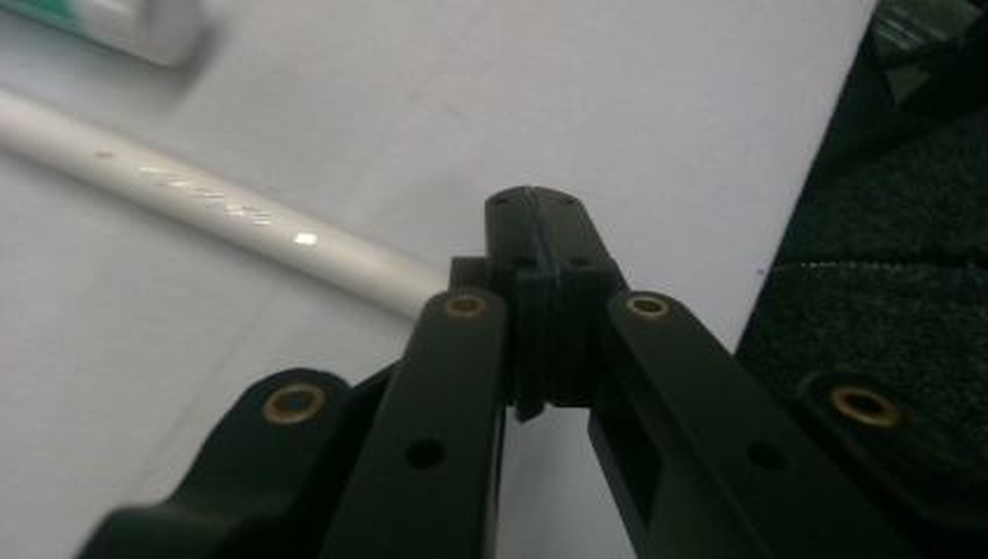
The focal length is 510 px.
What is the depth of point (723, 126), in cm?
15.1
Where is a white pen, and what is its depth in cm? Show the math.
Pixel: (210, 210)
Endpoints: (205, 231), (226, 182)
Size in pixels = sqrt((226 - 205)^2 + (231 - 182)^2) = 53 px
Real size ≈ 1.3 cm
Depth = focal length * real size / size in pixels = 510 * 1.3 / 53 = 12.5 cm
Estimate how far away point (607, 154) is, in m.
0.143
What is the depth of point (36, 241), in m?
0.117
